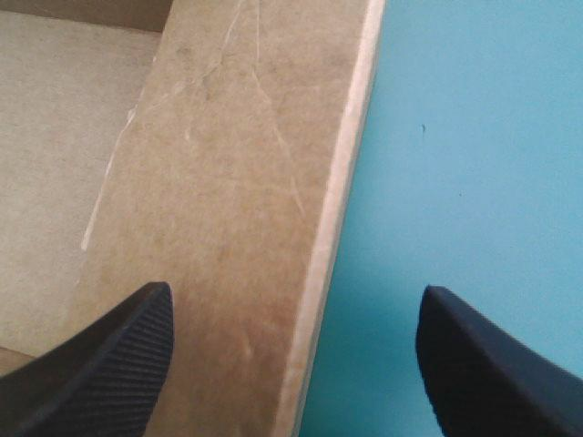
The spot at pixel (363, 52) vs the spot at pixel (484, 404): is the first one nearer the camera?
no
The spot at pixel (105, 129) vs the spot at pixel (177, 338): is the first one nearer the camera?
no
Give the 3D distance separating the spot at pixel (437, 271) and the spot at pixel (484, 404). Roughly is fine.
127 mm
What's the camera's distance to the spot at pixel (437, 271)? Roughly is fine.
209 mm
Camera-to-spot at pixel (77, 253) range? Roughly is fine.
228 mm
